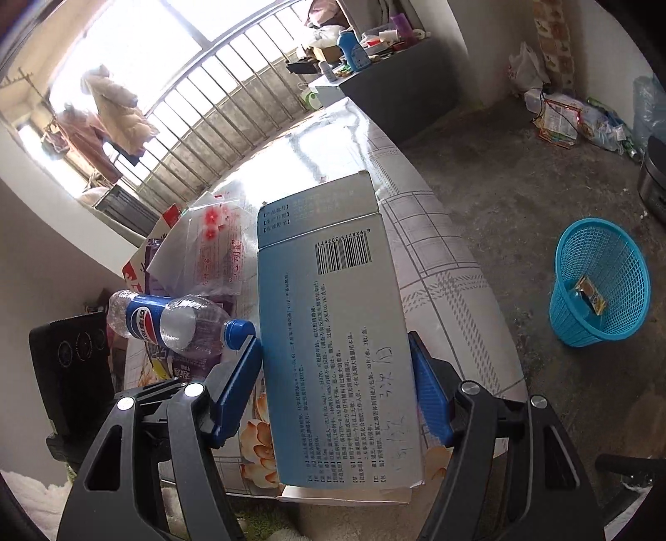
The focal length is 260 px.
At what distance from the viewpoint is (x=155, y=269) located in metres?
0.308

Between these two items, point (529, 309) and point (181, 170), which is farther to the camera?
point (181, 170)

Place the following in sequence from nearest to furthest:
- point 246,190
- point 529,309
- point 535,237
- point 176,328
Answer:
point 176,328 → point 246,190 → point 529,309 → point 535,237

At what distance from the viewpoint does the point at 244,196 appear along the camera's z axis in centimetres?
44.6

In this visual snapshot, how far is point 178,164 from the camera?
6.808 feet

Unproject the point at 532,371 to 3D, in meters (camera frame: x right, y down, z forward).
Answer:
(0.487, 0.233, 0.441)

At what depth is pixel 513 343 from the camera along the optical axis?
15.5 cm

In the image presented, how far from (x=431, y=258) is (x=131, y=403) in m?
0.216

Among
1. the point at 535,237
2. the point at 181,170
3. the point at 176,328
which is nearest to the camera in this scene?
the point at 176,328

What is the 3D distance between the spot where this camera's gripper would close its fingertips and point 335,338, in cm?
1.6

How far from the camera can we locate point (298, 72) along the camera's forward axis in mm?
1431

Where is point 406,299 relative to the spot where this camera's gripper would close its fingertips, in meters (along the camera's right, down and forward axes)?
(0.058, -0.018, 0.064)

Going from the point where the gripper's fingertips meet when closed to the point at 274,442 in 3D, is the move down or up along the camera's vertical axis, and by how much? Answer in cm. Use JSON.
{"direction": "down", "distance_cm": 5.1}

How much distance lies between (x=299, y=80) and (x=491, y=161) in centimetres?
193.3

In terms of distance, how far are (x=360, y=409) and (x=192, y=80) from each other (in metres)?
2.568

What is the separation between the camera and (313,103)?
1912 mm

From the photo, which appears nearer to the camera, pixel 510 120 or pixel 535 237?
pixel 535 237

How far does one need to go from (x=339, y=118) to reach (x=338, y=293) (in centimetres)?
42.0

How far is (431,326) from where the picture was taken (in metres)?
0.171

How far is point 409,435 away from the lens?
92mm

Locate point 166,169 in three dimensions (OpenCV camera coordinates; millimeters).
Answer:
(-1667, -1068, 2057)

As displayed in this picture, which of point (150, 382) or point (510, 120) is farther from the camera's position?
point (510, 120)

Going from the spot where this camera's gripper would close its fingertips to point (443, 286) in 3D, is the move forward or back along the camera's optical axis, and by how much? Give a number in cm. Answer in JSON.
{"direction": "forward", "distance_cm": 5.3}

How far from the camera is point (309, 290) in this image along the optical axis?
0.414 feet

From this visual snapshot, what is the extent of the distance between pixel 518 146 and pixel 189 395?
118.7 cm

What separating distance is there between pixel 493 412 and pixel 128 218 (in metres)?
2.082

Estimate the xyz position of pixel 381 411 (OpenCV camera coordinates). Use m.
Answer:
(0.022, 0.059, 0.098)
